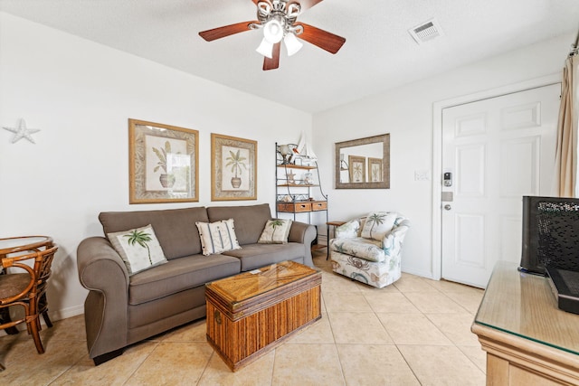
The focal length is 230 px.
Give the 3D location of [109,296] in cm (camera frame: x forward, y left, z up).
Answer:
(153, 117, -67)

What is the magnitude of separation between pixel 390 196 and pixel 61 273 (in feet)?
12.3

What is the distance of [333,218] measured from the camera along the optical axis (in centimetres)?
404

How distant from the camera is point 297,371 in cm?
147

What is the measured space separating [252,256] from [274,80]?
7.20 ft

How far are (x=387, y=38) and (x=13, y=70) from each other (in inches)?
126

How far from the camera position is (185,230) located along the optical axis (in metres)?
2.46

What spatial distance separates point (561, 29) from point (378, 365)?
124 inches

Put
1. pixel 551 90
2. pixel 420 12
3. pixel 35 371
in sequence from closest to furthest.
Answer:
pixel 35 371, pixel 420 12, pixel 551 90

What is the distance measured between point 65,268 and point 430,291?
3.63 m

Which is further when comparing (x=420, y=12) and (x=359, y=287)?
(x=359, y=287)

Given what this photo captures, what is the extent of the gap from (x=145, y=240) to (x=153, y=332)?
28.7 inches

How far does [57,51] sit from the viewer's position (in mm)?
2074

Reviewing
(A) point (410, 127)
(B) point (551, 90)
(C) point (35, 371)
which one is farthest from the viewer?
(A) point (410, 127)

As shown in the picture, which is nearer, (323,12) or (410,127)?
(323,12)

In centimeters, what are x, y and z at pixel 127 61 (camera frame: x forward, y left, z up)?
(242, 168, 136)

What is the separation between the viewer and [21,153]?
1.93 metres

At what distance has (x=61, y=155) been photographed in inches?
82.3

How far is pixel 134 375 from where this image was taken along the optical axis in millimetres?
1440

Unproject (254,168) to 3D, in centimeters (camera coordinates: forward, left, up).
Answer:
(352, 52, 37)

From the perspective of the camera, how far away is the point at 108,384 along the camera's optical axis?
138 centimetres

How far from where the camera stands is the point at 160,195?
8.69 feet

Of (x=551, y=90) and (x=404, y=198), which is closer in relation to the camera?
(x=551, y=90)
